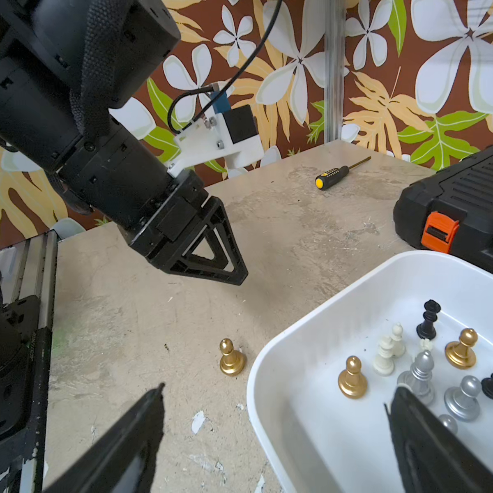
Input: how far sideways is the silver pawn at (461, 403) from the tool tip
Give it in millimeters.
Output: Estimate: 153 millimeters right.
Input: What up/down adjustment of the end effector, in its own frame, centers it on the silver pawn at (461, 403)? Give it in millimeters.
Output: In the end effector's frame, the vertical correction needed to align with the silver pawn at (461, 403) is 123 millimeters down.
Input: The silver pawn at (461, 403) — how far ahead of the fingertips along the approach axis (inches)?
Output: Around 3.5 inches to go.
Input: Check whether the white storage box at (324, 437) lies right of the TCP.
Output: yes
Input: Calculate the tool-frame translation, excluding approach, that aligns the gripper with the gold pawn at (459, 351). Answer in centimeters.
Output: In gripper coordinates, pointing the fingers straight at the gold pawn at (459, 351) calls for a shift of 17.1 centimeters right and 11.2 centimeters down.
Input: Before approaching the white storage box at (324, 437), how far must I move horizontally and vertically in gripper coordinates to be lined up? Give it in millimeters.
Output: The gripper should go 40 millimeters right and 150 millimeters down.
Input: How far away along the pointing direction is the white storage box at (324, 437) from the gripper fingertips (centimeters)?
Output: Around 7.8 centimeters forward.
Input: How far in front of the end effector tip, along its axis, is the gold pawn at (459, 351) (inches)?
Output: 5.1 inches or so.
